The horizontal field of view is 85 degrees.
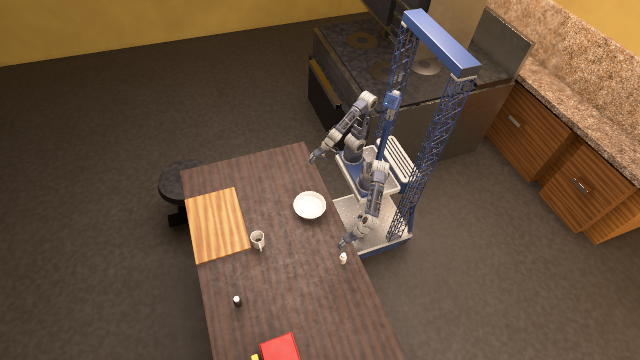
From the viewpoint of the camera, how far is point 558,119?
3220mm

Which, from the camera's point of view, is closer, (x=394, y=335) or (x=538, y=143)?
(x=394, y=335)

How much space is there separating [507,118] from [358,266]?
267.2 cm

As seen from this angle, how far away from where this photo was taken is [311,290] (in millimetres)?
2063

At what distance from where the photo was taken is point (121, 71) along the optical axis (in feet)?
15.305

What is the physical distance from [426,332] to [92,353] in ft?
8.386

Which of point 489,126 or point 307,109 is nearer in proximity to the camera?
point 489,126

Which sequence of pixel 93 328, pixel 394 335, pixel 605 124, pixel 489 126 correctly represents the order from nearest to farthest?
pixel 394 335
pixel 93 328
pixel 605 124
pixel 489 126

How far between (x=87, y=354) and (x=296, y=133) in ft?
9.131

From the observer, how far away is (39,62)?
15.434 ft

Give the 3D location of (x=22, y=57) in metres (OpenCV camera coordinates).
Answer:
(-3.922, -1.615, 4.626)

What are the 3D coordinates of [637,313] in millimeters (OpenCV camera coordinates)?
(2698, 1134, 2982)

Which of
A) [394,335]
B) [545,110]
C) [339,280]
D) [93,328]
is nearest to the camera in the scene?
[394,335]

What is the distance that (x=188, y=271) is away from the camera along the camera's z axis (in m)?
3.031

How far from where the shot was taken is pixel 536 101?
11.108 feet

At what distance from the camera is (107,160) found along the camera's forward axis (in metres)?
3.736

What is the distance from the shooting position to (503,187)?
147.70 inches

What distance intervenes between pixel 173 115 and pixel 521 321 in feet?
13.579

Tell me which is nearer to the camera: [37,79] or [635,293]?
[635,293]

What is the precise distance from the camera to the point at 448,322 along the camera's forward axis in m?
2.866

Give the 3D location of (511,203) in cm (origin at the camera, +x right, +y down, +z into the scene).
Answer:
(198.0, 24.3, 362.7)

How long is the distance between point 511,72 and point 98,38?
16.781 feet

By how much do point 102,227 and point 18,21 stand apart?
3113 millimetres
